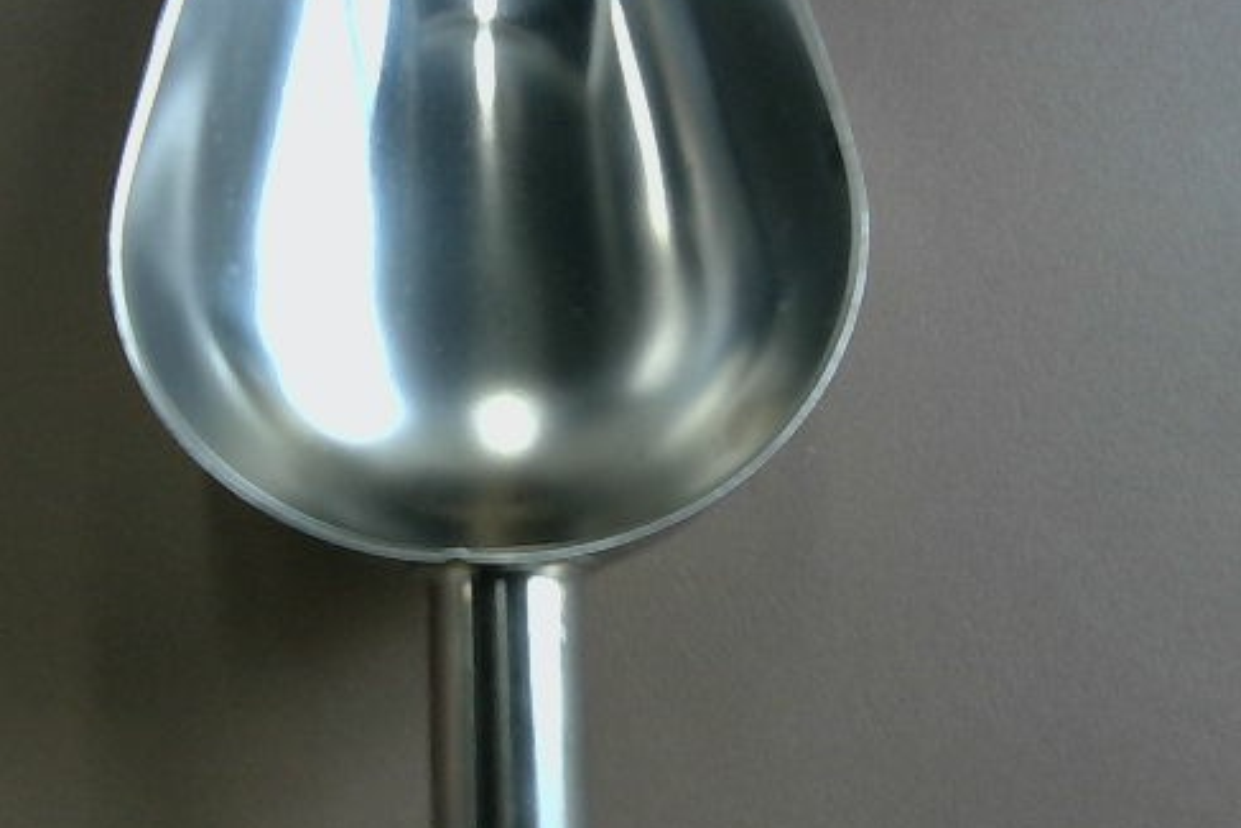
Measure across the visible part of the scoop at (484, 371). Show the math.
Actual size ≈ 8.6 cm
Opposite edges: (136, 371), (832, 371)
Apparent size = 832 - 136 = 696 px
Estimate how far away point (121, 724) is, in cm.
18.1
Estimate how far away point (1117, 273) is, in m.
0.193
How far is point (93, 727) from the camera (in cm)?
18.1
